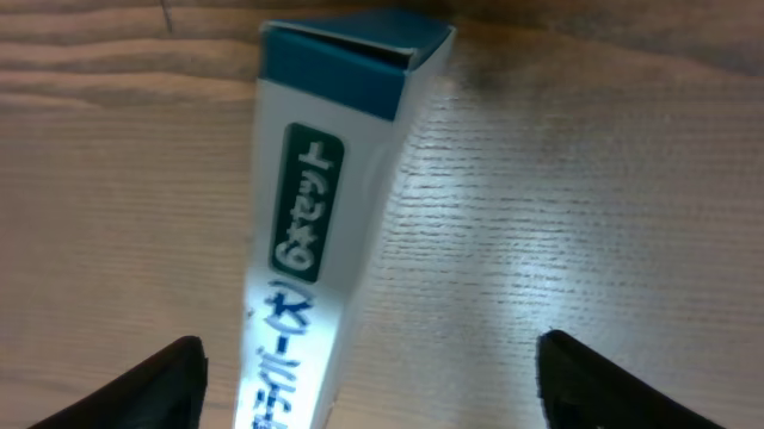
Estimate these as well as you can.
L/R offset from the jaws to the box at pixel [351, 66]: Left: 0.003 metres.
Wrist-cam up/down from the gripper's centerline toward the box at pixel [351, 66]: Up.
